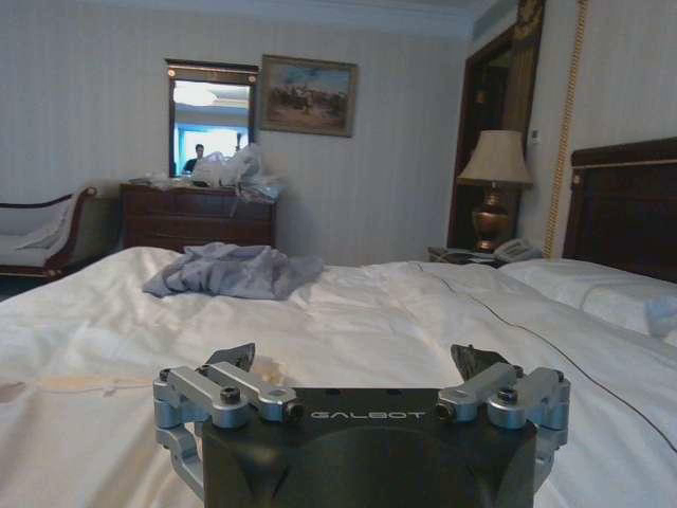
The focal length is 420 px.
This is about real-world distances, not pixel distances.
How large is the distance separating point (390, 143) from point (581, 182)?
6.487 feet

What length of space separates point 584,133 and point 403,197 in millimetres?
1846

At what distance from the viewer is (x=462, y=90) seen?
3663mm

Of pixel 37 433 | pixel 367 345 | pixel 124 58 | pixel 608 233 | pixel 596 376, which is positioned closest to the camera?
pixel 37 433

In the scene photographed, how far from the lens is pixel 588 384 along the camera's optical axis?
63.0 centimetres

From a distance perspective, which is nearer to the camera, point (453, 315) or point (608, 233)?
point (453, 315)

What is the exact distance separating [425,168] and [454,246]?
2.458 ft

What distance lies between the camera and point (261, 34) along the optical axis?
11.342 ft

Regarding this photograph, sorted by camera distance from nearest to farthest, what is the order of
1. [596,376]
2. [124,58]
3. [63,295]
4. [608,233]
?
[596,376]
[63,295]
[608,233]
[124,58]

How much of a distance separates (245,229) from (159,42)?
1742mm

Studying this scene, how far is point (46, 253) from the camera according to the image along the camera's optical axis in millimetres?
2880

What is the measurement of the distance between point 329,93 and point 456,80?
1137 millimetres

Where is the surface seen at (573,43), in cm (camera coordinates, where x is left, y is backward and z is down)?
(-127.4, -217.5, -113.1)

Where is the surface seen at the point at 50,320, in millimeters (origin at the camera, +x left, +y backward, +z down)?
(611, -885, 136)

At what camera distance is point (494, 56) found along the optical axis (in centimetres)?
320.8

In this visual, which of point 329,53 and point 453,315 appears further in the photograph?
point 329,53

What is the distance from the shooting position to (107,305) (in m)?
1.023

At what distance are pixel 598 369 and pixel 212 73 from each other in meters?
3.518

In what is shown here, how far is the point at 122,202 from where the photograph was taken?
3215mm

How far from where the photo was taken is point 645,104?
1.698 metres

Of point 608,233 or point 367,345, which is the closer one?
point 367,345

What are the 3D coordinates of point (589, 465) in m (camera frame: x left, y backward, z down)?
(-0.302, -0.483, 0.245)

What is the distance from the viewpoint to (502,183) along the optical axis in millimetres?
2375
